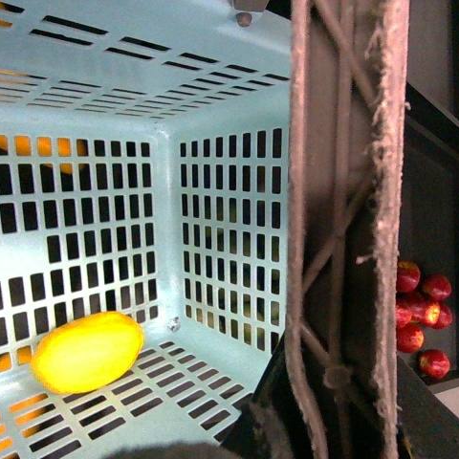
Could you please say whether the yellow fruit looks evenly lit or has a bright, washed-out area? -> It has a bright, washed-out area
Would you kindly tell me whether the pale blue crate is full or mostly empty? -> Mostly empty
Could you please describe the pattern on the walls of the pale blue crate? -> A grid of rectangular holes
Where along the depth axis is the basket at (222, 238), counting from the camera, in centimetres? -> approx. 32.7 cm
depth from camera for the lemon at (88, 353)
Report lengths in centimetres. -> approx. 28.7 cm
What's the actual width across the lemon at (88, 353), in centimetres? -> approx. 5.6 cm
